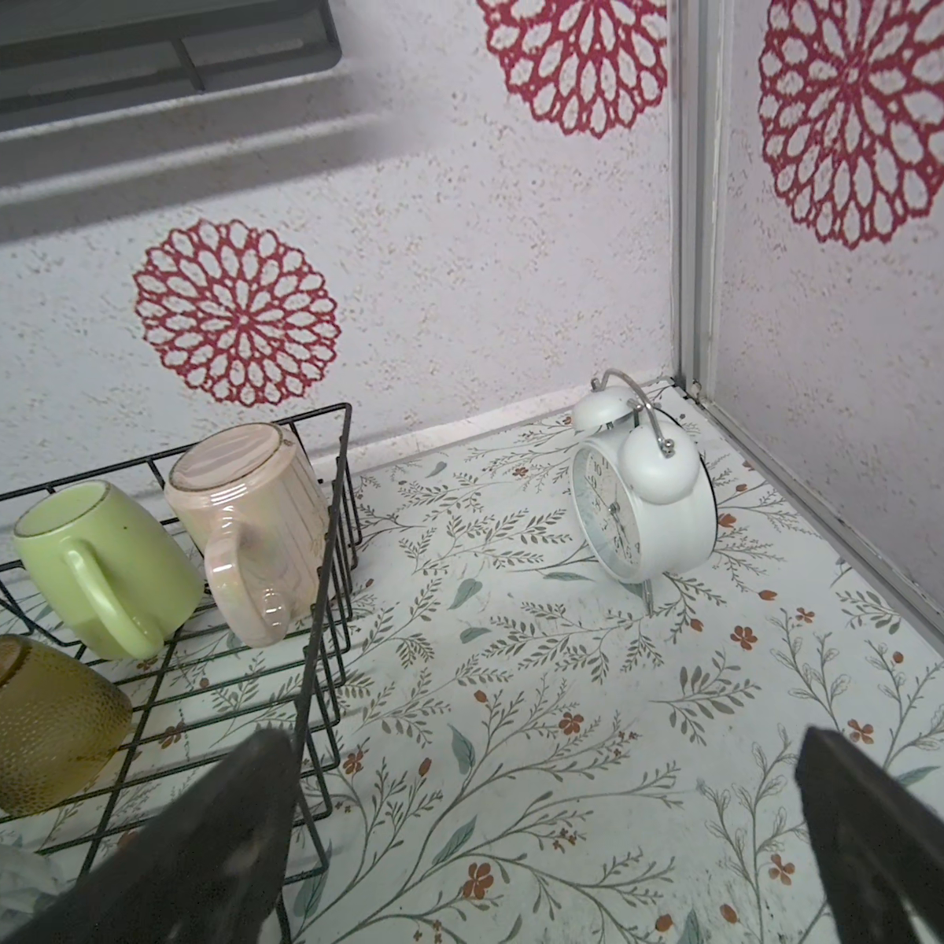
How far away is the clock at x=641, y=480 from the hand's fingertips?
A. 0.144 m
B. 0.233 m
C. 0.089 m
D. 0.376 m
B. 0.233 m
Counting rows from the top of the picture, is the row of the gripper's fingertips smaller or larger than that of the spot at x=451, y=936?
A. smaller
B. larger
A. smaller
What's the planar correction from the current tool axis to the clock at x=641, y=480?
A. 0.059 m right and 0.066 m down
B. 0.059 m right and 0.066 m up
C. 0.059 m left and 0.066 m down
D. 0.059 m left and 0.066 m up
A. 0.059 m right and 0.066 m down
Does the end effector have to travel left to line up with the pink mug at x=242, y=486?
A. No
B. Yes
B. Yes
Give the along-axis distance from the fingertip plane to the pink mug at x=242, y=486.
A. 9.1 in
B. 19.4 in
A. 9.1 in
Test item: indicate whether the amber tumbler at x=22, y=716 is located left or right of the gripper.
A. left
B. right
A. left
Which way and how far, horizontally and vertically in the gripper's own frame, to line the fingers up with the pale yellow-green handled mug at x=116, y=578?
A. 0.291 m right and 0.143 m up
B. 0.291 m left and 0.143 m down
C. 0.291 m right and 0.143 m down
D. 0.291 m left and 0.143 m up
B. 0.291 m left and 0.143 m down
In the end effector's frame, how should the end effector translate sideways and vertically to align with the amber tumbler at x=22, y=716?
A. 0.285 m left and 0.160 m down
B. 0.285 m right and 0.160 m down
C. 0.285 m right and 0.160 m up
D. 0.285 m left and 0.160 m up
A. 0.285 m left and 0.160 m down
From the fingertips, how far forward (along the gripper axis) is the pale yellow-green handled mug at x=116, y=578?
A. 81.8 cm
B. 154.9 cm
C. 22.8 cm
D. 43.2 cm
C. 22.8 cm
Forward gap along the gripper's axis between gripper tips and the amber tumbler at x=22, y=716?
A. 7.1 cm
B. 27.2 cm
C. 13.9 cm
C. 13.9 cm
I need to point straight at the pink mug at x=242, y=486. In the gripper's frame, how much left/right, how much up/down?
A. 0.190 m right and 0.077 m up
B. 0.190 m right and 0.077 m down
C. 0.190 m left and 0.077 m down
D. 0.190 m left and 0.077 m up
C. 0.190 m left and 0.077 m down
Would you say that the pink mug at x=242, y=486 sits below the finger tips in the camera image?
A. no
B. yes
A. no
